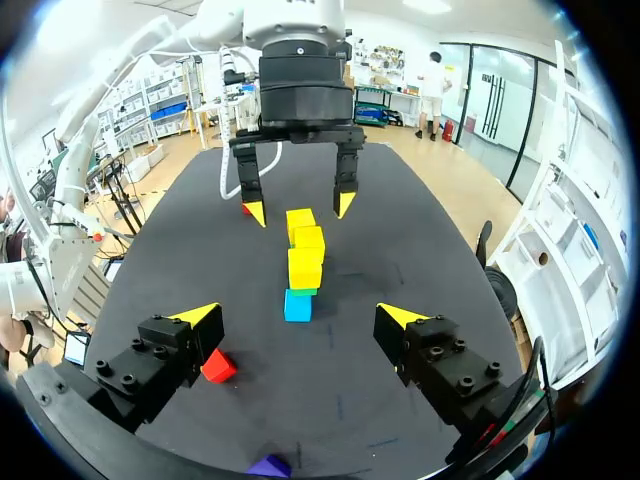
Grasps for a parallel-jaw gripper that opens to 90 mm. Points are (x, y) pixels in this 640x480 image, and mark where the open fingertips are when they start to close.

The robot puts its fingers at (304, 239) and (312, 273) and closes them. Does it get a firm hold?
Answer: No

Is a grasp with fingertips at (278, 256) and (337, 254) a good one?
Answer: Yes

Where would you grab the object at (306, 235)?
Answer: [[286, 256], [330, 253]]

